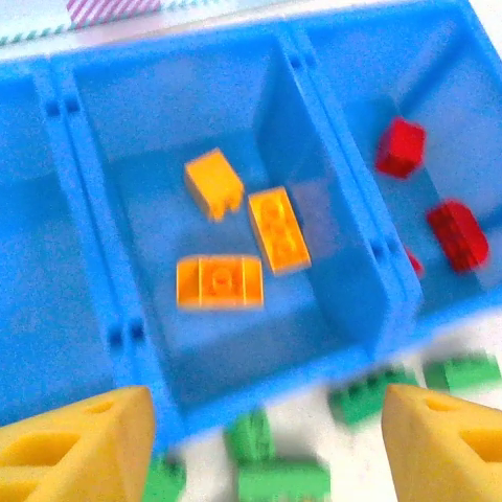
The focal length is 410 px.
If we keep only the pixel columns to the right of the green brick at column 355, row 403's center, is the yellow plastic brick at column 277, row 232's center kept? No
Is the gripper's left side, from the camera's view, the side facing the green brick at column 355, row 403? No
Using the usual image convention with the origin at the top-left corner, which has a smaller row index: the yellow plastic brick at column 277, row 232 or the green brick at column 355, row 403? The yellow plastic brick
